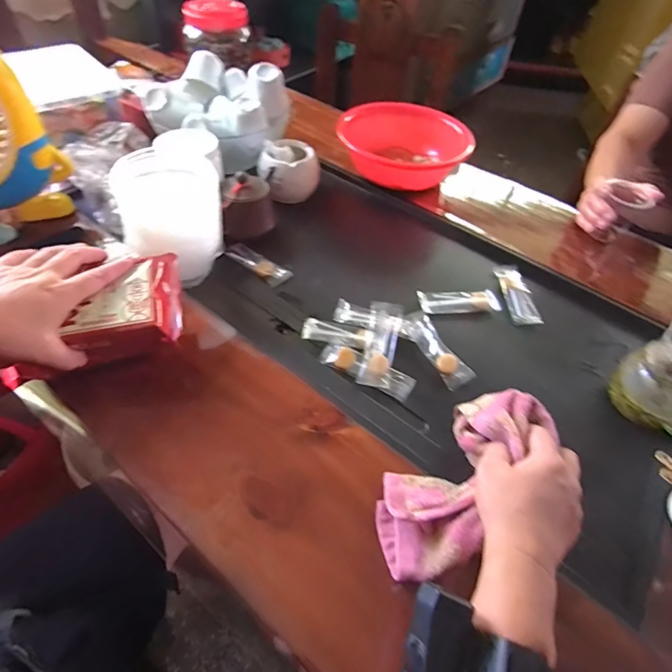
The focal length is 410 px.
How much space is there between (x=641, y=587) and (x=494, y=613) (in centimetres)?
19.0

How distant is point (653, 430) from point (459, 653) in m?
0.35

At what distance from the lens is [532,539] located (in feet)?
0.99

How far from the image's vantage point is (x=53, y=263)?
0.40 m

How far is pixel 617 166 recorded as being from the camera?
2.928 ft

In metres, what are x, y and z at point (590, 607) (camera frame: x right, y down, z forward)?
(0.215, 0.230, 0.350)

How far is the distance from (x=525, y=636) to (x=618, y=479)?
0.932ft

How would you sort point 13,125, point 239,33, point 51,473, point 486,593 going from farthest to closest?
1. point 51,473
2. point 239,33
3. point 13,125
4. point 486,593

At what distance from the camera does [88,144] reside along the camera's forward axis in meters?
0.63

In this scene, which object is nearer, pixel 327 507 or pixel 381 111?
pixel 327 507

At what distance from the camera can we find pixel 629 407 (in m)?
0.46

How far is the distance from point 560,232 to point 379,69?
3.197 ft

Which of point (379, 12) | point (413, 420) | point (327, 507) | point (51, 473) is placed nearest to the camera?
point (327, 507)

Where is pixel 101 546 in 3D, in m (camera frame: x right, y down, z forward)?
(-0.267, 0.240, 0.472)

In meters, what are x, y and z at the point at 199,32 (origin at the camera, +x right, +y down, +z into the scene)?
(-0.273, -0.605, 0.826)

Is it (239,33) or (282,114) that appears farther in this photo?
(239,33)

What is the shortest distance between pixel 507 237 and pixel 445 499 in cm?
52.4

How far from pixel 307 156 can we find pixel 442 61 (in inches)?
37.79

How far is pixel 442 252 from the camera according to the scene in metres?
0.69

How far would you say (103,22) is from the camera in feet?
4.66

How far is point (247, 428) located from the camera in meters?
0.42

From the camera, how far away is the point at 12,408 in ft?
2.96

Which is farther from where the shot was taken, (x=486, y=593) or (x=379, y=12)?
(x=379, y=12)
